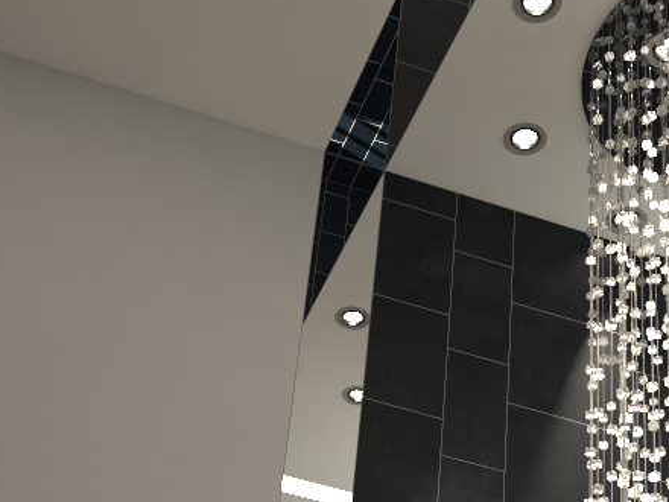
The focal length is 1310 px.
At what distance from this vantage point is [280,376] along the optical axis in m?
5.48

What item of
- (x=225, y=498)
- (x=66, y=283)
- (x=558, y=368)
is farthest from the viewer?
(x=558, y=368)

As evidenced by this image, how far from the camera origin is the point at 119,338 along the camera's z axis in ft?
17.5

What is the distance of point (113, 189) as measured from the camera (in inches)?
228

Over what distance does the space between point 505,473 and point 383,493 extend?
588 millimetres

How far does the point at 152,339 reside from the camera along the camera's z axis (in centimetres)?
538

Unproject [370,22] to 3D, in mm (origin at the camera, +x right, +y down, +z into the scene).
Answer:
(139, -904, 5791)

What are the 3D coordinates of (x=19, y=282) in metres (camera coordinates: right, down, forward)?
(-1.27, 0.12, 5.34)

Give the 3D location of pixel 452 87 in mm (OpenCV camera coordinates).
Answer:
(500, -670, 6008)

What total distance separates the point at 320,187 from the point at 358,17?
791 mm

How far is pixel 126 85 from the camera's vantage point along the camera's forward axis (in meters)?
6.15

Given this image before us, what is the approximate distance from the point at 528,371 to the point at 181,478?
1.75m

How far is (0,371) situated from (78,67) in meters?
1.62

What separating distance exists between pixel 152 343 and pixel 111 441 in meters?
0.51

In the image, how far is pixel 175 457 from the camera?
16.6 feet

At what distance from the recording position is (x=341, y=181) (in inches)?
247

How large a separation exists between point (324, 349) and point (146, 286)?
79 centimetres

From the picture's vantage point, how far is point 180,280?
5.61m

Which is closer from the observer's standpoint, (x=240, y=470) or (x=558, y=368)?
(x=240, y=470)

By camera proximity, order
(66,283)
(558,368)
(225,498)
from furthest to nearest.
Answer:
(558,368)
(66,283)
(225,498)

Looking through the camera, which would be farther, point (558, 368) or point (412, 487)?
point (558, 368)

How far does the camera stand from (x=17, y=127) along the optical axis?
19.1 ft

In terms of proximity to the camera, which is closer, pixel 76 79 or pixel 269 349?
pixel 269 349
